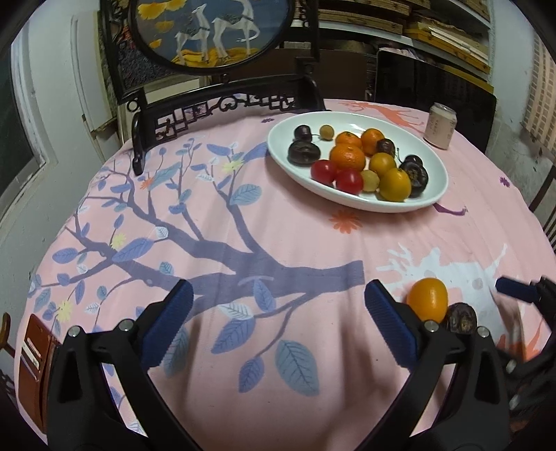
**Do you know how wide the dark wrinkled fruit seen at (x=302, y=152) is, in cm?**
The dark wrinkled fruit seen at (x=302, y=152) measures 4.0 cm across.

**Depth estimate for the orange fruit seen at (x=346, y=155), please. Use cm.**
The orange fruit seen at (x=346, y=155) sits 22.6 cm from the camera.

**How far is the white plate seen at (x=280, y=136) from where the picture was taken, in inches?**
From the viewpoint of this photo, the white plate seen at (x=280, y=136) is 11.3 in away.

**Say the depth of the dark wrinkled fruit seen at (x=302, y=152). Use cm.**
Along the camera's viewing axis, the dark wrinkled fruit seen at (x=302, y=152) is 24.9 cm out.

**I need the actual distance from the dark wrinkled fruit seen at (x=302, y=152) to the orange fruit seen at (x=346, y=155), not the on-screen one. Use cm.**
The direct distance between the dark wrinkled fruit seen at (x=302, y=152) and the orange fruit seen at (x=346, y=155) works out to 5.4 cm.

